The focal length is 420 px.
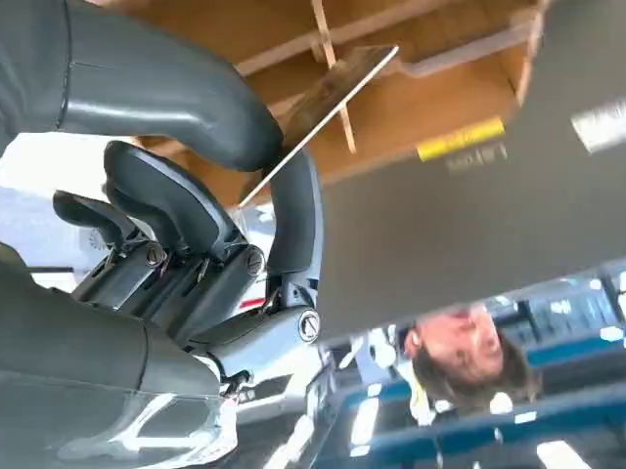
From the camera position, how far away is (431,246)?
0.361m

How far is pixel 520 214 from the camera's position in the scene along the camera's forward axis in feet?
1.152

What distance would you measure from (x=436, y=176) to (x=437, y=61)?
0.190m

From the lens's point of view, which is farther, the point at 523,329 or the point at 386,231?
the point at 523,329

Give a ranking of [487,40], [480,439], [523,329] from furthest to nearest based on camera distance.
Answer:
[523,329]
[480,439]
[487,40]

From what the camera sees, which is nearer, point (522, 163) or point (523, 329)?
point (522, 163)

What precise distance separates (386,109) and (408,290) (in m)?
0.155

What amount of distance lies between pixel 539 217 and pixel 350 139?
182mm

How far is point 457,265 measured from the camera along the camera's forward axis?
13.84 inches

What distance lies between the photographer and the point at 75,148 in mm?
394

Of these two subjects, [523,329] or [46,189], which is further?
[523,329]

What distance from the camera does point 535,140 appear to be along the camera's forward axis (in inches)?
14.47

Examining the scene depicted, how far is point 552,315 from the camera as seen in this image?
5.505 m

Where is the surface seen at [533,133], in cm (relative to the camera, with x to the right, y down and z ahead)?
(18.4, -8.5, 37.0)

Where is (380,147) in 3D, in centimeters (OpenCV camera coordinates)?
(4.1, -5.4, 26.6)

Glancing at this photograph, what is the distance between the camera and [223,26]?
0.209 metres

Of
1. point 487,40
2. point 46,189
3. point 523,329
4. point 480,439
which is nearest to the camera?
point 487,40

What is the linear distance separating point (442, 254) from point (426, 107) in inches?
5.41

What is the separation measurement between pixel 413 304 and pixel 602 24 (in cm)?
29.4

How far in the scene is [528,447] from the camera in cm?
358.7

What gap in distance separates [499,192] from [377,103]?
0.153 meters

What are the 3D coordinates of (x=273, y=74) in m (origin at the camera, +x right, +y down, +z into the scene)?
(-0.022, -0.086, 0.227)

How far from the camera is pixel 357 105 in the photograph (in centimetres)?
27.2
